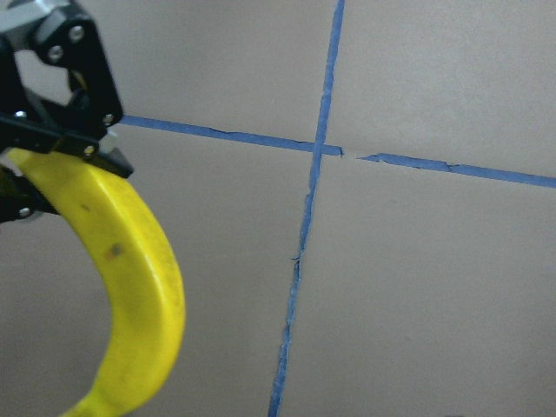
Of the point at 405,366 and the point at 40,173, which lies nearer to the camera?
point at 40,173

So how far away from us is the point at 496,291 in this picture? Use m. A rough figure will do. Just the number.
0.37

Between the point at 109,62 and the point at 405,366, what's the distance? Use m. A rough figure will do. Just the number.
0.42

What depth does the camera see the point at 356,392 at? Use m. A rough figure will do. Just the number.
0.35

